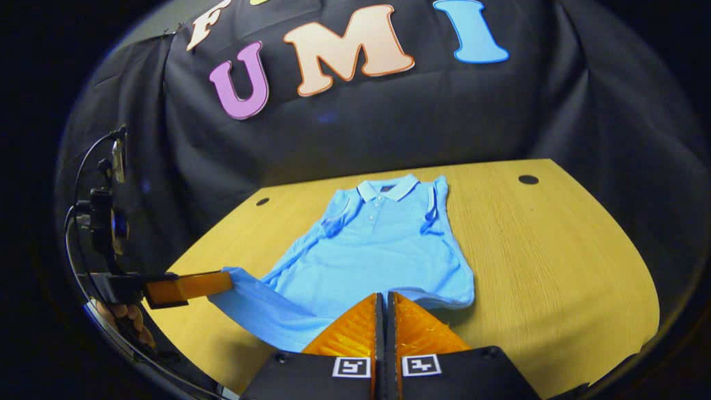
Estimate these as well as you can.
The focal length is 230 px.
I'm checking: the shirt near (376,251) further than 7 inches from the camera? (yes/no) yes
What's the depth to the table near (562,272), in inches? 7.5 inches
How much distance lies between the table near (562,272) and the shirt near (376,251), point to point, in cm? 30.8 centimetres
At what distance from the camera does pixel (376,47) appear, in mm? 485 millimetres
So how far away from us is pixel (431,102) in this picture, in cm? 54.2 centimetres
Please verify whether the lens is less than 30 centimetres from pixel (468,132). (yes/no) no
